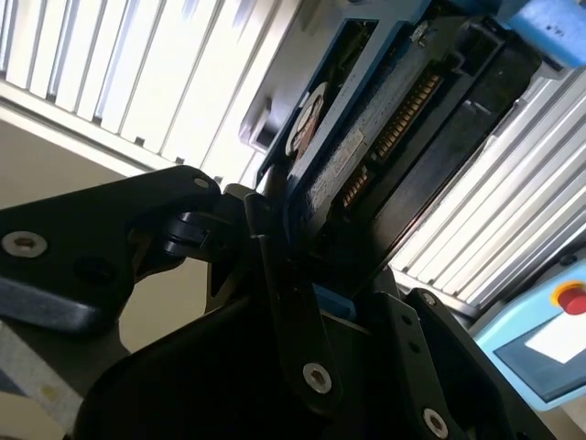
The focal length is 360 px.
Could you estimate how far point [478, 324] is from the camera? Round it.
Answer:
approximately 44 centimetres
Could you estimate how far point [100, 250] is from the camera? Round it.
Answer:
approximately 7 centimetres
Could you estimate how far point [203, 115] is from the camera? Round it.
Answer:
approximately 33 centimetres
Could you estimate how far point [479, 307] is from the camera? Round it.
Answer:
approximately 45 centimetres
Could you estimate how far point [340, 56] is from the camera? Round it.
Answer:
approximately 17 centimetres
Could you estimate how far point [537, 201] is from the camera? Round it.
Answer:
approximately 38 centimetres
